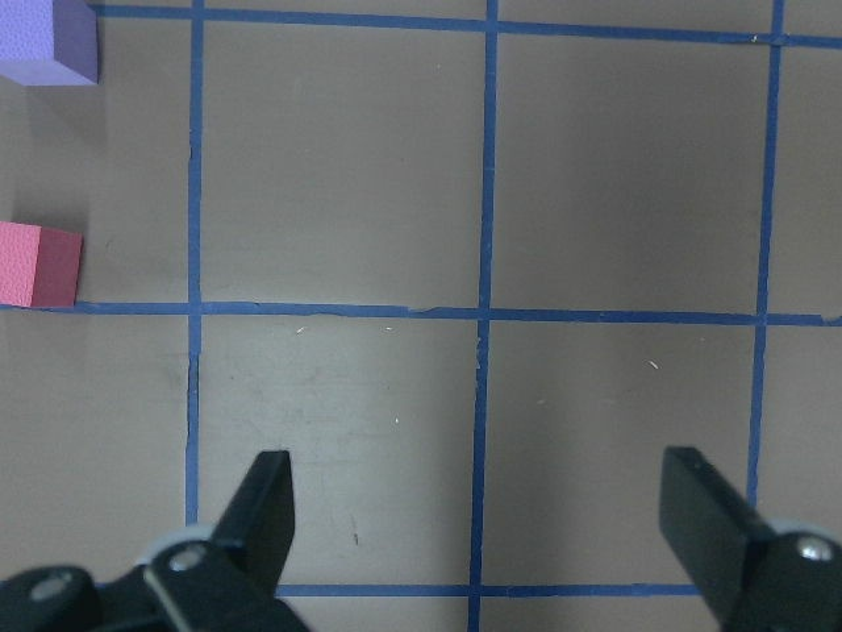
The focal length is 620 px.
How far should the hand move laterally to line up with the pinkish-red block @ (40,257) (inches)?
Around 11.9 in to the left.

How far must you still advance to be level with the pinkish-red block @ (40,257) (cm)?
Roughly 29.1 cm.

